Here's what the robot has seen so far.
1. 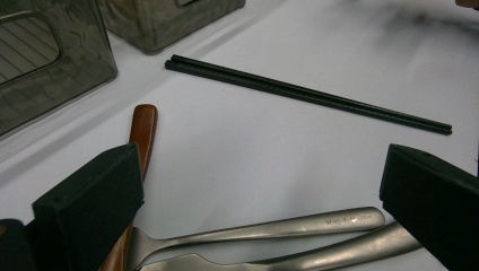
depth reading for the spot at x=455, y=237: 6 cm.
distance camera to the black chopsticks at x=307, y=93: 21 cm.
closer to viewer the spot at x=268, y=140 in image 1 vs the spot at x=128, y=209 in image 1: The spot at x=128, y=209 in image 1.
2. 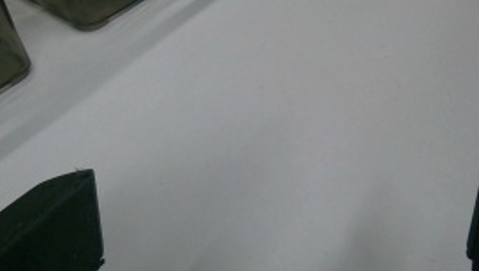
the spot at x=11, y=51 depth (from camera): 17 cm.
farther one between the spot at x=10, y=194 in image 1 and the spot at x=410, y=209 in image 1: The spot at x=10, y=194 in image 1.
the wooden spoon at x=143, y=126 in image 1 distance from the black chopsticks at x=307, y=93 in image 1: 14 cm.
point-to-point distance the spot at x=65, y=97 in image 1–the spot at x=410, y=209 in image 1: 20 cm.
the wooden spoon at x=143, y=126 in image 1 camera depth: 16 cm.
